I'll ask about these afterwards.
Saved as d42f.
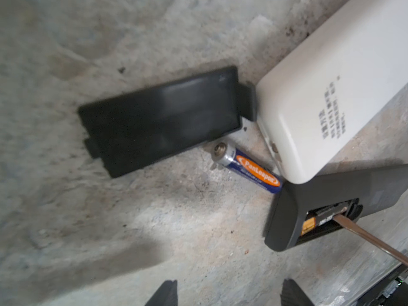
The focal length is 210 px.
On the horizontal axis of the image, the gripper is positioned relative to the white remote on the left.
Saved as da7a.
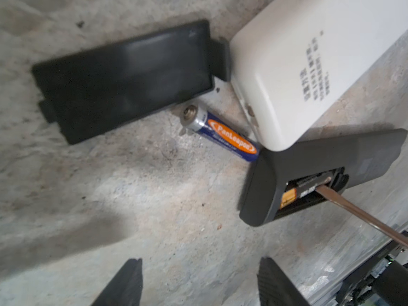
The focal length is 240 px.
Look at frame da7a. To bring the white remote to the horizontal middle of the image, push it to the left.
